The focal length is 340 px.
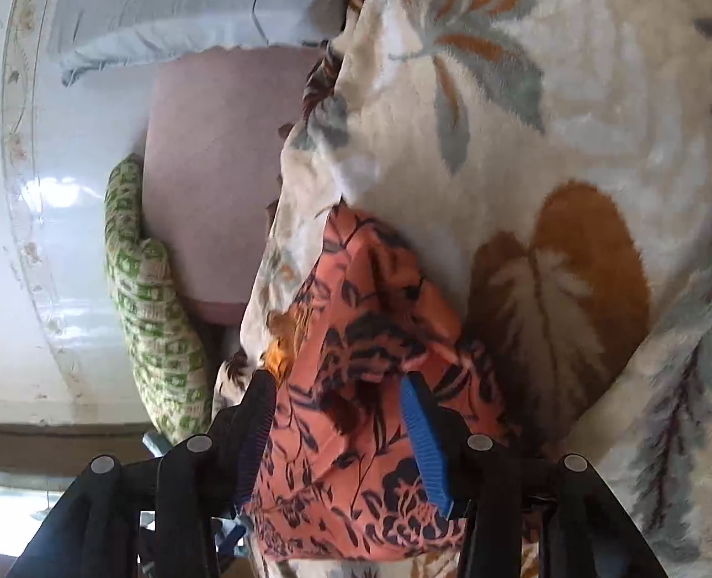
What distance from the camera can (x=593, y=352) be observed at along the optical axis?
0.409ft

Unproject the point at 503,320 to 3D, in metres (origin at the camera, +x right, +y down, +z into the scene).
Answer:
(0.079, 0.017, 0.169)

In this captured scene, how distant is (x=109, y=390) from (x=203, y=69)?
1.279 m

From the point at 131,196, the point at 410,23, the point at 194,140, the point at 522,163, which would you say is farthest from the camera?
the point at 131,196

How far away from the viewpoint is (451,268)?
0.649 ft

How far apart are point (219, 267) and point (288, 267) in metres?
0.185

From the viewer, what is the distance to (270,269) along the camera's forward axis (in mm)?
440

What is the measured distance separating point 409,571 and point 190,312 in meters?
0.542

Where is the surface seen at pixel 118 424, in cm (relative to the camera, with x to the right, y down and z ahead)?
(-97.9, 57.1, 107.7)

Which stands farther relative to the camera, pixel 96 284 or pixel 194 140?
pixel 96 284

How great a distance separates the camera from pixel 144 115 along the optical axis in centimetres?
54.0

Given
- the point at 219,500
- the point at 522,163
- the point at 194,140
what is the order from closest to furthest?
the point at 219,500, the point at 522,163, the point at 194,140

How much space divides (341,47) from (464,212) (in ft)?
0.681

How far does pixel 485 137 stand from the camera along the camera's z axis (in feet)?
0.548

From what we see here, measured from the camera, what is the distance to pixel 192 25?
8.38 inches

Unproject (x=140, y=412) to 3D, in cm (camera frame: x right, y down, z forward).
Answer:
(-90.5, 52.8, 115.7)

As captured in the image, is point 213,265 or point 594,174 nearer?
point 594,174

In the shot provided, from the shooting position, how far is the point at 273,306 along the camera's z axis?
44.6 cm

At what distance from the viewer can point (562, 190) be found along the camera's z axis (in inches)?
5.31

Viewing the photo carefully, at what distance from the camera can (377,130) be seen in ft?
0.797

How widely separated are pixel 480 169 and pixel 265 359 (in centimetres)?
33.3

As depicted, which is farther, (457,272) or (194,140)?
(194,140)

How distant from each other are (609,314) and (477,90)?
0.455ft
